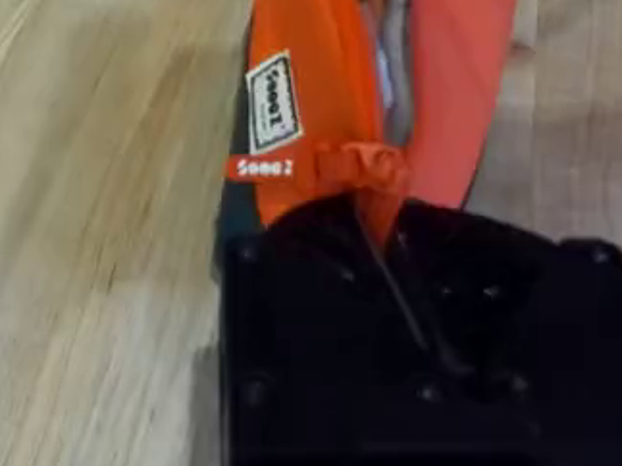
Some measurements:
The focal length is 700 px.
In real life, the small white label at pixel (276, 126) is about 3 cm long.
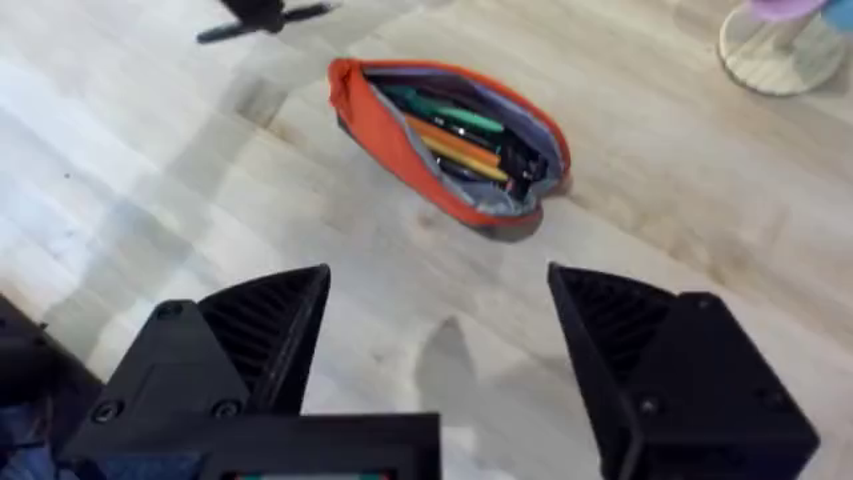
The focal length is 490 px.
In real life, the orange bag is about 19 cm long.
